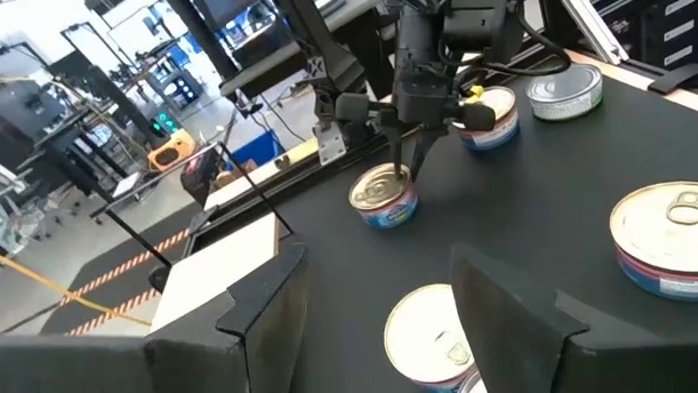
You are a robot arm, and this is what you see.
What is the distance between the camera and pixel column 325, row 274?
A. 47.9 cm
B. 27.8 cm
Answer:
A
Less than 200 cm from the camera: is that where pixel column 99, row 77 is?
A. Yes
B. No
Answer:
B
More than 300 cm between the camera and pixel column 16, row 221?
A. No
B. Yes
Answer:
B
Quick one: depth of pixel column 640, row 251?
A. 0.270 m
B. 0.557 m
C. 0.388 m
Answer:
A
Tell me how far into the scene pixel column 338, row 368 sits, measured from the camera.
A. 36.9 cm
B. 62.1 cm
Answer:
A
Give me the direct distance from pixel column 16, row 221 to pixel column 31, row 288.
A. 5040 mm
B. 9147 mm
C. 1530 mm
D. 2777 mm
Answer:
C
